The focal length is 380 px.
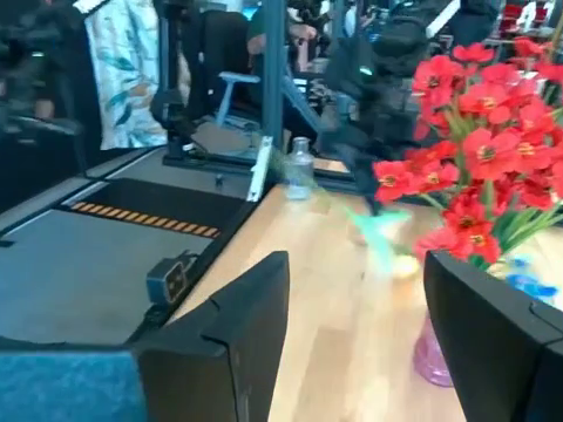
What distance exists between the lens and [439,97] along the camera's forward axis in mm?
265

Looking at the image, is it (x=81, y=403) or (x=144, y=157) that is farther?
(x=144, y=157)

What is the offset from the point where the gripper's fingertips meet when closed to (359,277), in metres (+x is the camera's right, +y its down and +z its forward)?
(0.103, 0.086, 0.482)

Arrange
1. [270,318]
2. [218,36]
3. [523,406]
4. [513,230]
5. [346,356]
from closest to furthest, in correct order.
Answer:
[523,406] → [270,318] → [513,230] → [346,356] → [218,36]

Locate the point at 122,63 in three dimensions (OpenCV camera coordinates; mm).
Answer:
(-1105, -1033, 2745)

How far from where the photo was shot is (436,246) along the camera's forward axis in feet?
0.80

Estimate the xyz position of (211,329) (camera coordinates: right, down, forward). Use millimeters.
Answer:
(-11, 20, 65)

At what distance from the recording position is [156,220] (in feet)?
7.57

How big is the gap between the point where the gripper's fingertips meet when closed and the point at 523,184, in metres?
0.24

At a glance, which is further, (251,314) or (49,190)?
(49,190)

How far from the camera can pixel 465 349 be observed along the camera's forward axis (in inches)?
3.09

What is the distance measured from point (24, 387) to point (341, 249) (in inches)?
25.06

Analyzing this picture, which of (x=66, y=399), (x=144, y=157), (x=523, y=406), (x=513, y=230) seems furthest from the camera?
(x=144, y=157)

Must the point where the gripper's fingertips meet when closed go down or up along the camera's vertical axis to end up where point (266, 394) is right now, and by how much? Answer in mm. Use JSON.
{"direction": "down", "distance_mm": 23}

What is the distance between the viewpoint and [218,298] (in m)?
0.08

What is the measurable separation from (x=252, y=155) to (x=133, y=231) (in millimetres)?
1506

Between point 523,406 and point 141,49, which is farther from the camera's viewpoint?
point 141,49

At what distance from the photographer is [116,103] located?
2820 millimetres

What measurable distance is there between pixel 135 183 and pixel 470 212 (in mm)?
2731

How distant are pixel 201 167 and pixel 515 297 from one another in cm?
90.6

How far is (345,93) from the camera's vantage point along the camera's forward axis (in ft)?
1.58

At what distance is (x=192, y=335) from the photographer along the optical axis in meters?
0.06

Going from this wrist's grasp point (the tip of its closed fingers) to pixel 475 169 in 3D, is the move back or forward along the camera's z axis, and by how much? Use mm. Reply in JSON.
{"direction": "forward", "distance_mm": 138}

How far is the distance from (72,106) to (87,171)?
484mm

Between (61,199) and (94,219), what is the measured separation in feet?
1.26

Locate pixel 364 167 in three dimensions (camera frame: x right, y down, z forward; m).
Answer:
(0.112, -0.059, 0.501)

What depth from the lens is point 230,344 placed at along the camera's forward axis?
61 mm
